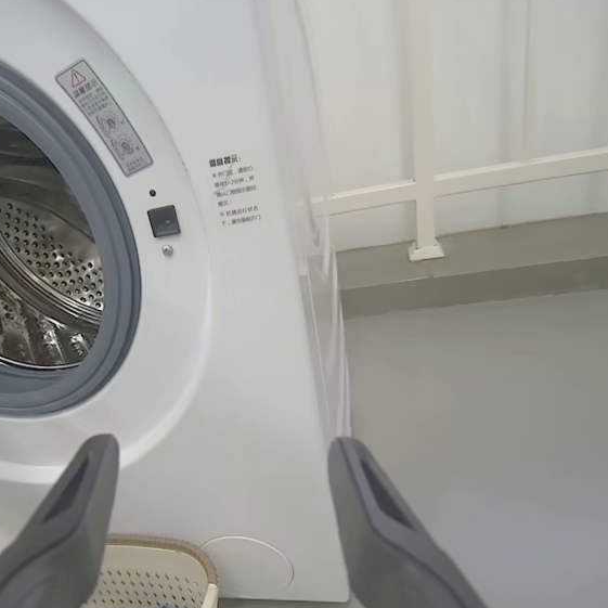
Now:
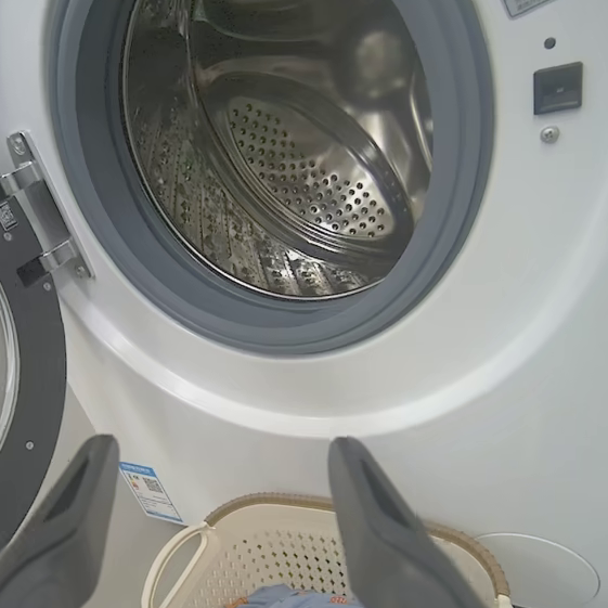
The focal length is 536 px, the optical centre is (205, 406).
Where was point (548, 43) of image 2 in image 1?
[152, 193]
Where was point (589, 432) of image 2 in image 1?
[245, 451]
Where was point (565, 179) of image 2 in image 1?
[184, 279]
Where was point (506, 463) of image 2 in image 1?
[204, 482]
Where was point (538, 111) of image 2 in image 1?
[156, 235]
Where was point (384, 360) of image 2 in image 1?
[106, 412]
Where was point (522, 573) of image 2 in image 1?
[240, 570]
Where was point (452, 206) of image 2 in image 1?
[121, 297]
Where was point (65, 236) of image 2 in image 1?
out of view
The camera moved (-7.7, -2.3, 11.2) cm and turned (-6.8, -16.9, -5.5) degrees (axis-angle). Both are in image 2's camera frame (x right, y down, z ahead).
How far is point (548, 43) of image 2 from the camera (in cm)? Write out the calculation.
Match in image 1: (152, 193)
Lens distortion: too large to triangulate
Depth ≈ 25.5 cm
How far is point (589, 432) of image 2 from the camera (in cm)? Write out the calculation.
Match in image 1: (245, 451)
Lens distortion: too large to triangulate
Depth ≈ 34.9 cm
